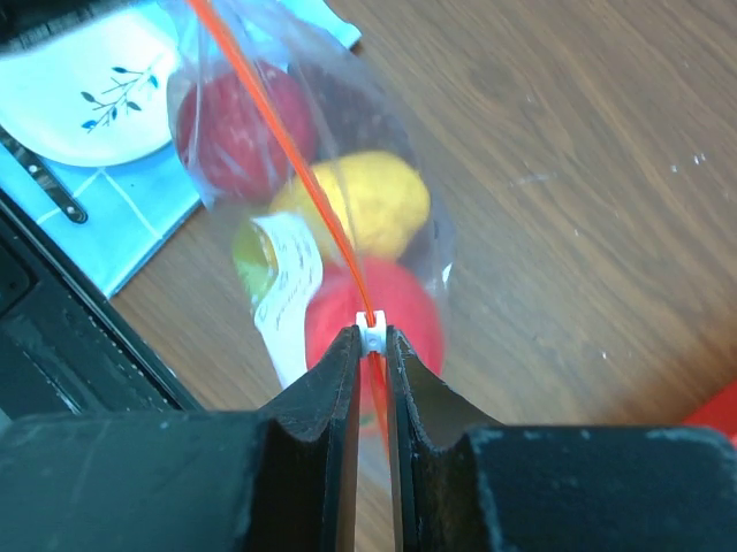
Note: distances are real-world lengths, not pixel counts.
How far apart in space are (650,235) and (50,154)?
507 millimetres

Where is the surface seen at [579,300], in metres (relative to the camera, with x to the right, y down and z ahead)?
(0.170, 0.015, 0.380)

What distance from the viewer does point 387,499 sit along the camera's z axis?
38.5 centimetres

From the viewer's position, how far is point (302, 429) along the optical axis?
68 mm

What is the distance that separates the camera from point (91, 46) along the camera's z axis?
1.233 feet

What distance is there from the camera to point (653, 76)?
1.234 feet

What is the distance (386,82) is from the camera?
1.246 ft

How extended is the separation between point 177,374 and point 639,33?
48.7cm

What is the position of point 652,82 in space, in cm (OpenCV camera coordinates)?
(23.1, -16.9, 37.6)

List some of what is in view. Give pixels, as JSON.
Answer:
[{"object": "zipper", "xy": [372, 334]}, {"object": "lemon", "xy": [363, 205]}, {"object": "apple", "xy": [236, 121]}]

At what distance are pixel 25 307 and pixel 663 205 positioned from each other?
21.67 inches

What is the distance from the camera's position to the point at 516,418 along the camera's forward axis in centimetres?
38.2

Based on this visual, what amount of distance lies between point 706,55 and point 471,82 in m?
0.198

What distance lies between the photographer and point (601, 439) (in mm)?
33

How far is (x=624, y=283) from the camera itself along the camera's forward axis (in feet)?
1.243
